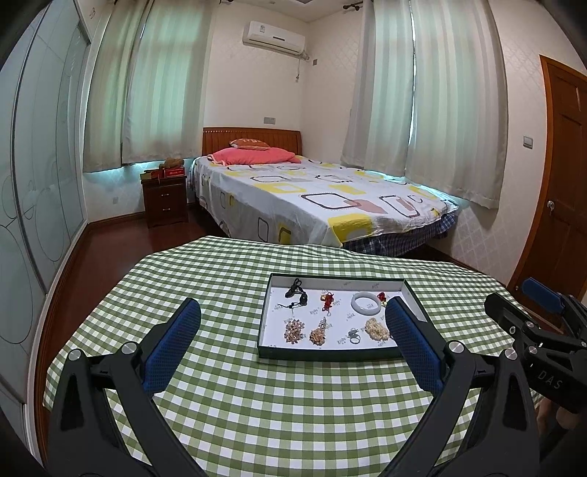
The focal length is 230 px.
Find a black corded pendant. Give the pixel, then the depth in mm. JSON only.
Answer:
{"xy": [296, 291], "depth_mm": 508}

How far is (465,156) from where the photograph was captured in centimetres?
131.8

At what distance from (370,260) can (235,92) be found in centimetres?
259.8

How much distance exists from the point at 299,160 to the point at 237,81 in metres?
1.299

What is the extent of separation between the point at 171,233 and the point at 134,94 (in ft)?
4.991

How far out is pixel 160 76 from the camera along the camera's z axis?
160.9 centimetres

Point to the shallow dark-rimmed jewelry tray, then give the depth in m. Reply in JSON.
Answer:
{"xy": [323, 353], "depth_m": 0.324}

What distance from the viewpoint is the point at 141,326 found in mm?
346

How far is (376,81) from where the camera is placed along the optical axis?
1.727 metres

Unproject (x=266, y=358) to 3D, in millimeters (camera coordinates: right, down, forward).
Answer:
(-46, 201, 336)

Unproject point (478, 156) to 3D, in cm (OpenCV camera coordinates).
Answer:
(141.0, -61.3, 122.2)

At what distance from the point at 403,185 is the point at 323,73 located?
6.236 ft

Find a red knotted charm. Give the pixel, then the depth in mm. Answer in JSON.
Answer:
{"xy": [327, 300], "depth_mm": 472}

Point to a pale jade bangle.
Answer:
[365,303]

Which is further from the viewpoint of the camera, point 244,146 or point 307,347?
point 244,146

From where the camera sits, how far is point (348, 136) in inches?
88.08

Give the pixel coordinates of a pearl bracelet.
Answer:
(376,328)

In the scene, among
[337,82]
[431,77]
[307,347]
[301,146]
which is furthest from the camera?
[301,146]

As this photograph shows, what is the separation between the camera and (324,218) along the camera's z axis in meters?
0.780

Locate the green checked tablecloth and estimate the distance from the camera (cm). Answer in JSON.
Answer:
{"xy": [227, 279], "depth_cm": 53.3}

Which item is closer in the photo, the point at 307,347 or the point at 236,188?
the point at 307,347

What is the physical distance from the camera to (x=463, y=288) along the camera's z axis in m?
0.532

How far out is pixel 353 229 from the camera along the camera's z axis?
2.661 ft
